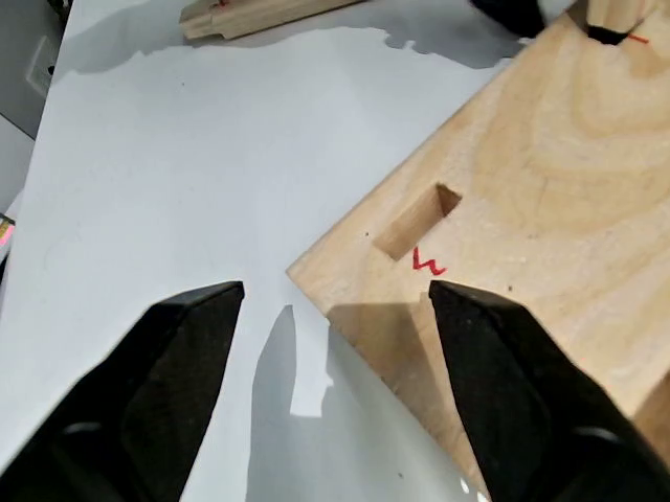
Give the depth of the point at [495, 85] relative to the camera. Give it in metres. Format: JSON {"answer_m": 0.141}
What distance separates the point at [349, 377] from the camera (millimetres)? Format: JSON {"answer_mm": 128}
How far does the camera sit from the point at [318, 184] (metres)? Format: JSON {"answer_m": 0.169}
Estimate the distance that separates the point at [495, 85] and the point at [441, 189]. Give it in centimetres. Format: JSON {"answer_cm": 5.8}
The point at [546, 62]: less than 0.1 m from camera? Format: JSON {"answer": false}
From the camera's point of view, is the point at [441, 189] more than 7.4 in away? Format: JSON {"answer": false}
